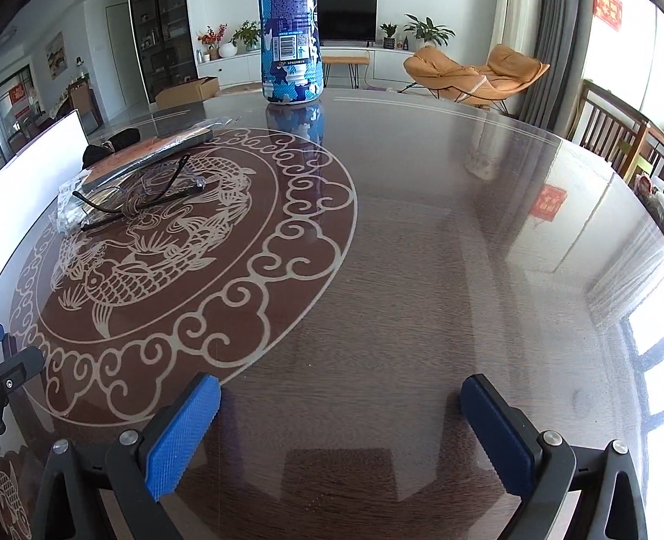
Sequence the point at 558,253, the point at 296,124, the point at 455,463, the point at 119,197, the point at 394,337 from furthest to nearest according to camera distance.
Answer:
the point at 296,124, the point at 119,197, the point at 558,253, the point at 394,337, the point at 455,463

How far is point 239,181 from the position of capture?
0.711 feet

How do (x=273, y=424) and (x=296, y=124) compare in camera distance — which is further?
(x=296, y=124)

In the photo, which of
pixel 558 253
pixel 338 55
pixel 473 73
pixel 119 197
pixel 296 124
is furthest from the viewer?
pixel 338 55

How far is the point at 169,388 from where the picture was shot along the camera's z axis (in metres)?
0.109

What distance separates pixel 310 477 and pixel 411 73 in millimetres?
1994

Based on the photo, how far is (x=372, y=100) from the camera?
14.37 inches

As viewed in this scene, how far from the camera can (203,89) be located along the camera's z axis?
2.173 metres

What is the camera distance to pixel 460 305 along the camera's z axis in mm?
136

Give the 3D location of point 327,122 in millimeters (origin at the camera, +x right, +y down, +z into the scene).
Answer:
(-6, -171, 298)

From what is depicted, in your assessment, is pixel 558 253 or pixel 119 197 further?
pixel 119 197

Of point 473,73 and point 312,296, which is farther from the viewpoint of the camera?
point 473,73

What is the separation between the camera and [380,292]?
14.2cm

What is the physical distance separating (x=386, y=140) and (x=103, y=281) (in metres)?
0.276

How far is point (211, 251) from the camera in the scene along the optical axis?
165mm

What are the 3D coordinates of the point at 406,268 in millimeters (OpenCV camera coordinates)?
(41, -1, 153)

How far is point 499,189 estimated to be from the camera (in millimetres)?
211

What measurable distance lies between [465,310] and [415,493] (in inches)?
3.63

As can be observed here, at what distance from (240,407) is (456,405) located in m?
0.092

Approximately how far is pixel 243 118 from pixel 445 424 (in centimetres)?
39.0

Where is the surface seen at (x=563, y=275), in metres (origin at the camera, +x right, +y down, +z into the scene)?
(0.159, 0.000, 0.149)

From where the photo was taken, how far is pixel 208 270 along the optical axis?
0.155 metres

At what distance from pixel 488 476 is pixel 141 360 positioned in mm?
172
